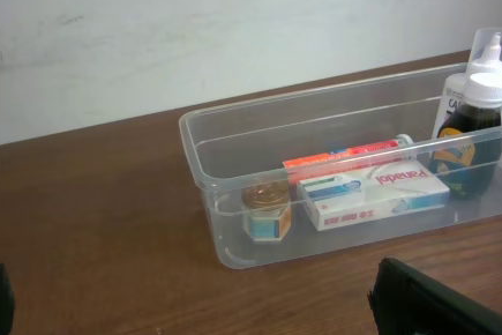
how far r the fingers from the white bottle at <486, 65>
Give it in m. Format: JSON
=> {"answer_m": 0.362}
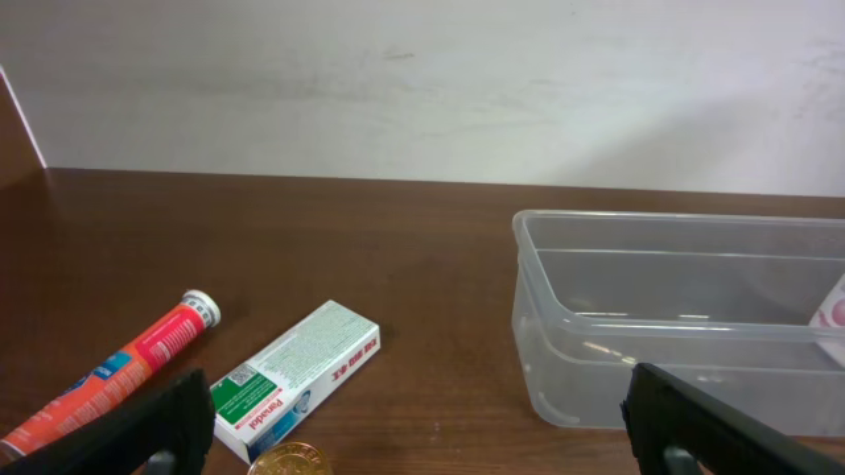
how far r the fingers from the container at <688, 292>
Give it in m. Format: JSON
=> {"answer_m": 0.351}
